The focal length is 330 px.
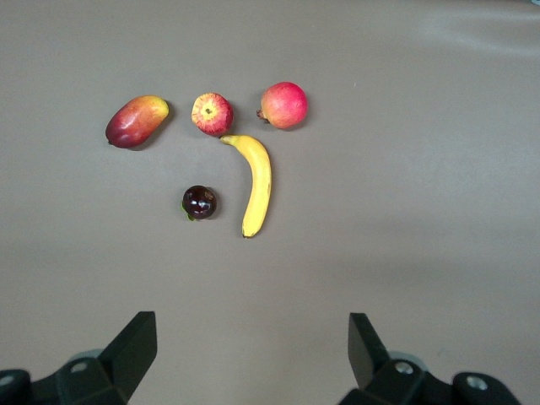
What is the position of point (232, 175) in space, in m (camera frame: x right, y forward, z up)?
(-0.075, 0.612, 0.058)

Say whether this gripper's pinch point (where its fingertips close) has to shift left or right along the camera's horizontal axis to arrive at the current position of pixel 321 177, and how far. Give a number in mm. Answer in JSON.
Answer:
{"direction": "right", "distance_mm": 101}

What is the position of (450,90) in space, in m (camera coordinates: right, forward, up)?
(0.320, 0.585, 0.208)

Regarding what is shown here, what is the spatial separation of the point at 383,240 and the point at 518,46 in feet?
1.36

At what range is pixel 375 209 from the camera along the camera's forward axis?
0.60m

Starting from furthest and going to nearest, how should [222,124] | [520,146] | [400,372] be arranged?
[520,146] → [222,124] → [400,372]

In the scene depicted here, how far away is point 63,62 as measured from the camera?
1.997ft

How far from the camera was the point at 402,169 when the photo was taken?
598 millimetres

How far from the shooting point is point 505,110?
584mm

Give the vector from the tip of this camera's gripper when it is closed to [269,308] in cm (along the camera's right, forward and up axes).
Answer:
(0.4, 46.3, -13.4)

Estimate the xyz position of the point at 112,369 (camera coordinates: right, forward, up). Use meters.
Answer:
(-0.056, 0.113, -0.057)

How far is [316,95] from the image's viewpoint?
23.43 inches

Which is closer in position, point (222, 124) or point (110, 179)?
point (222, 124)

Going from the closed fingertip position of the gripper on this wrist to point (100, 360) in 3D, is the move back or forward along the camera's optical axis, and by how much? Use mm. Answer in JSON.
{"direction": "back", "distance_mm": 51}

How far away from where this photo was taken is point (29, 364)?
65.7 cm

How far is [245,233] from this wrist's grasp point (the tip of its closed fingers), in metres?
0.42

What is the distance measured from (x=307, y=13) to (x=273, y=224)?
38.9 cm

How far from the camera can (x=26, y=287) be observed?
644 millimetres

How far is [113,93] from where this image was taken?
61.0 cm

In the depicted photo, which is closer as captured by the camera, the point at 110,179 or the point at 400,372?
the point at 400,372

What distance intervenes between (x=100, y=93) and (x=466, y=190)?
70.3 cm

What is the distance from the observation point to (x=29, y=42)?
1.997ft

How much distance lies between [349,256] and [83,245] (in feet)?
1.69

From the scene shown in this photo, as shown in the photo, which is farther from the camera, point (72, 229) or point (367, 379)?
point (72, 229)

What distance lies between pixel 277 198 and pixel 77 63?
45.3 centimetres

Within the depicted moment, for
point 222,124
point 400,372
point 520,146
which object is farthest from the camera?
point 520,146

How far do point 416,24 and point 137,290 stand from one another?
717mm
